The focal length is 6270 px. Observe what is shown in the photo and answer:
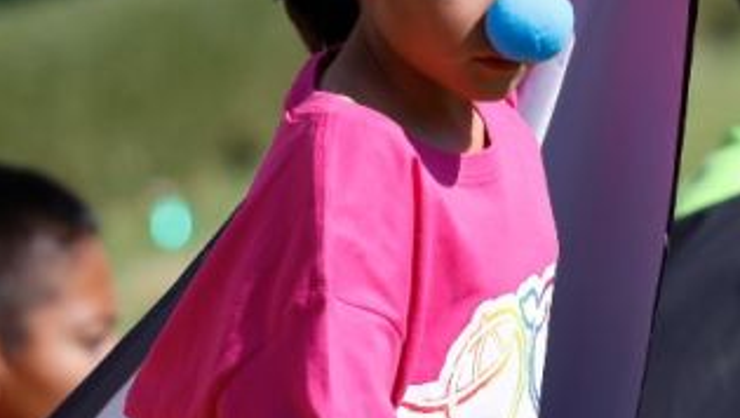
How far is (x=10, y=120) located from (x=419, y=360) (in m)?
15.8

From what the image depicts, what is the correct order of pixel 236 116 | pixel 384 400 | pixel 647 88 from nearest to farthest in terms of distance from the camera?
pixel 384 400
pixel 647 88
pixel 236 116

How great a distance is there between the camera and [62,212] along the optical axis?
949 centimetres

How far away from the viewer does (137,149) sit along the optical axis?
2166 centimetres

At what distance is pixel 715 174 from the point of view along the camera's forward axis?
903 cm

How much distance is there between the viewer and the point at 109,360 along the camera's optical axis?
6.85 meters

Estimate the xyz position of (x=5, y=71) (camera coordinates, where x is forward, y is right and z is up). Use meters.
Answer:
(21.83, -1.27, 0.48)

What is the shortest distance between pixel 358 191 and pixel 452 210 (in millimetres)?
188

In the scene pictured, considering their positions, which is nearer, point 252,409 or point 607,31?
point 252,409

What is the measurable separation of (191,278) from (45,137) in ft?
50.5

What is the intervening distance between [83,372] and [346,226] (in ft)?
12.7

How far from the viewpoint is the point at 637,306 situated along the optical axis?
715 cm

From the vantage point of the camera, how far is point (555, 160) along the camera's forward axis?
7444 millimetres

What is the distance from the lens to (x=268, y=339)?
5678 millimetres

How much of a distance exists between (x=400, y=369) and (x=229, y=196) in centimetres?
1458

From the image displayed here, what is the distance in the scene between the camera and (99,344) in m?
9.56

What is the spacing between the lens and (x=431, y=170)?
19.3 ft

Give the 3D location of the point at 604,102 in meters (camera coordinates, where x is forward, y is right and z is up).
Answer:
(7.48, 0.28, 0.13)

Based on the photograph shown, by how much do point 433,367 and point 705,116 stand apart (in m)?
15.8

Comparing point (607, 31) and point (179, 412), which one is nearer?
point (179, 412)

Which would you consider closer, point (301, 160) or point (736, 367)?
point (301, 160)

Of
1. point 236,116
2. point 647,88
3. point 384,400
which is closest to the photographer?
point 384,400

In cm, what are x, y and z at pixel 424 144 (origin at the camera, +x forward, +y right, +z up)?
(592, 5, 6)
